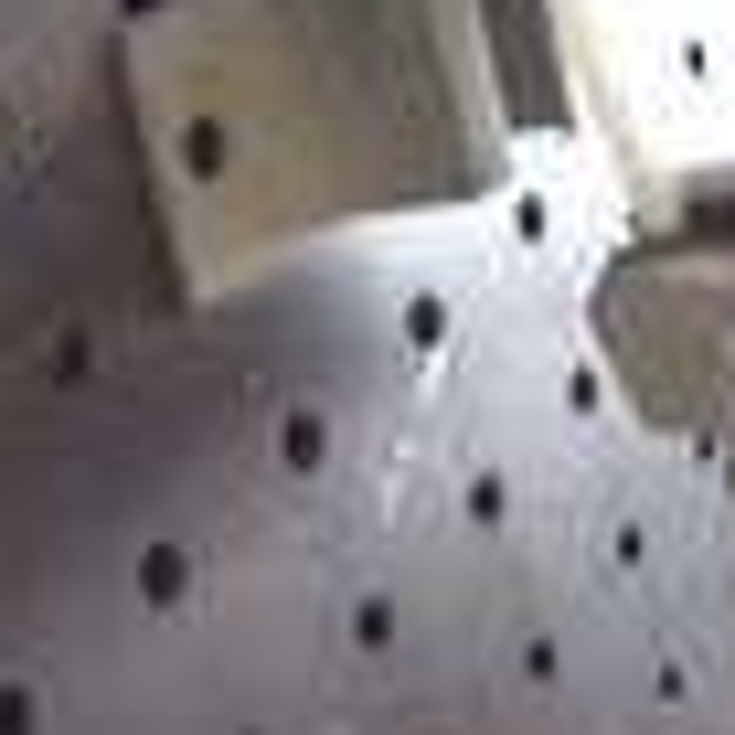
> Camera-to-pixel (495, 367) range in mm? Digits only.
182
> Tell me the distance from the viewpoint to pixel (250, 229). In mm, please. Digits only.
152
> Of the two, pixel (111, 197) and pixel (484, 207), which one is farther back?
pixel (484, 207)
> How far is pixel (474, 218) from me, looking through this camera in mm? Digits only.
178
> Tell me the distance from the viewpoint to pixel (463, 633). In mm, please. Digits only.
181
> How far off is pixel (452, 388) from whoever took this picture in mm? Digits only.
178
